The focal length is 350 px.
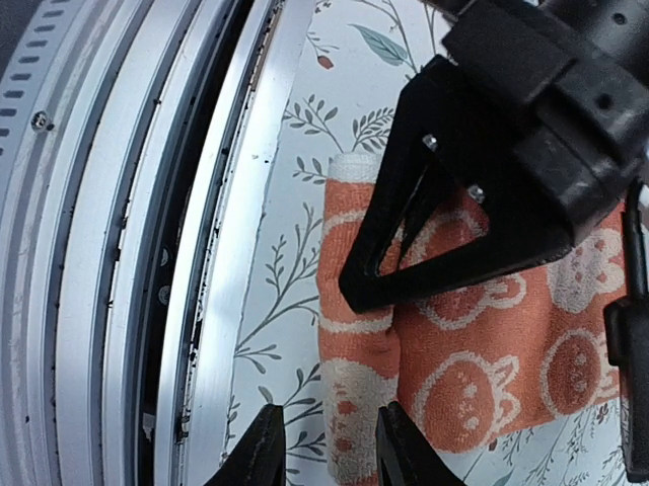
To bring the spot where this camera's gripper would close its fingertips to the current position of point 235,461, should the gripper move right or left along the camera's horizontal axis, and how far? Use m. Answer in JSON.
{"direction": "left", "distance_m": 0.021}

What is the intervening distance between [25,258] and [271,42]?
166 millimetres

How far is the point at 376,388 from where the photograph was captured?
11.5cm

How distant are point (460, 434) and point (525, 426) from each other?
0.160 ft

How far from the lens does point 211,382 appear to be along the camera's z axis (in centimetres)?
13.8

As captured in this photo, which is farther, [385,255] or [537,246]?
[385,255]

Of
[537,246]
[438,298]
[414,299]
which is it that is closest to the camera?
[537,246]

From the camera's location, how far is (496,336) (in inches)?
5.30

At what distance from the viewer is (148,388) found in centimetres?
14.6

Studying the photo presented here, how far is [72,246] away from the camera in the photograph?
129 mm

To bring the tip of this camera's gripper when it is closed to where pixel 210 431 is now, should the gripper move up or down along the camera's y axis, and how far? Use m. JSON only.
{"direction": "down", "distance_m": 0.035}

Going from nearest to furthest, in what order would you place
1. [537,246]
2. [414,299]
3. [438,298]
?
1. [537,246]
2. [414,299]
3. [438,298]

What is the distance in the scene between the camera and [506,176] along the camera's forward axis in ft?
0.249

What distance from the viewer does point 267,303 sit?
0.461 ft

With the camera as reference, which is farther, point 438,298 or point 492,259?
point 438,298

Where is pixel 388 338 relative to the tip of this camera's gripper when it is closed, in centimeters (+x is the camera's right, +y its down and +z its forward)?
(2.2, -1.6, 2.9)

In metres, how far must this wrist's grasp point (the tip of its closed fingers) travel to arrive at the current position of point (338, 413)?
0.024

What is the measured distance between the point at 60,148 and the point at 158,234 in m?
0.069

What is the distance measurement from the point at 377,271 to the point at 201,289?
3.26 inches

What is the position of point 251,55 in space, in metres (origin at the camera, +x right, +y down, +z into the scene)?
(-0.039, -0.097, 0.161)

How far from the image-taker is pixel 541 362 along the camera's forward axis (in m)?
0.140

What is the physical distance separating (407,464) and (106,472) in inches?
6.24

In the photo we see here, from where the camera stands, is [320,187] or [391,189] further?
[320,187]

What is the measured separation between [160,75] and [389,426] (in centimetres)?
17.0

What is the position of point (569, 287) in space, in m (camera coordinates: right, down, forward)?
(0.124, 0.024, 0.146)

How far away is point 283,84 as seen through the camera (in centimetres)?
15.6

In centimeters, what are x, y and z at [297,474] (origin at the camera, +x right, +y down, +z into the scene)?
(-1.3, 11.0, 13.7)
